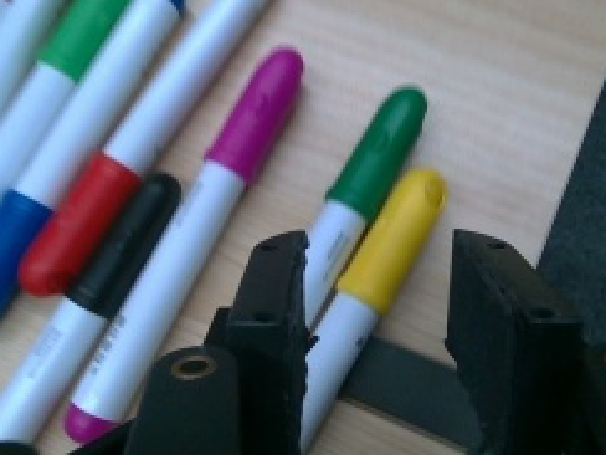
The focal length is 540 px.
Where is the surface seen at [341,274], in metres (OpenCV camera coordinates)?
(0.012, 0.015, 0.171)

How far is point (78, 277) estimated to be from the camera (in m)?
0.165

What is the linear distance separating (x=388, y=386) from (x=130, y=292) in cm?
8.3

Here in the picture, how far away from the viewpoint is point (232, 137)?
0.172 m

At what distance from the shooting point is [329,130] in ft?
0.609

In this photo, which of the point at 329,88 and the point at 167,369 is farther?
the point at 329,88

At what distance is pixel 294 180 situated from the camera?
18.2cm

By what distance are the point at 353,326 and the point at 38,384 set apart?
0.092 m

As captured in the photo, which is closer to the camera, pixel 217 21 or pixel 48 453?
pixel 48 453

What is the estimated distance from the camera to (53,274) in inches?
6.50

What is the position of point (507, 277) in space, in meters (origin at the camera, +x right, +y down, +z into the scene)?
(0.031, 0.008, 0.081)

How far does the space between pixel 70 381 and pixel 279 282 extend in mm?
109

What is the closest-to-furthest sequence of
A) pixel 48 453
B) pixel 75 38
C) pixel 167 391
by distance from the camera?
pixel 167 391, pixel 48 453, pixel 75 38

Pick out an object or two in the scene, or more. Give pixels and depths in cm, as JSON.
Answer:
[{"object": "green marker", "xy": [371, 162], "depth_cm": 17.0}, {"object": "yellow marker", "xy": [391, 237], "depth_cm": 16.4}]

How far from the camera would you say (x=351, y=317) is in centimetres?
15.9

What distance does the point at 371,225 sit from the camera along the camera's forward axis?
174 millimetres

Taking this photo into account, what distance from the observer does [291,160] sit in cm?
18.4
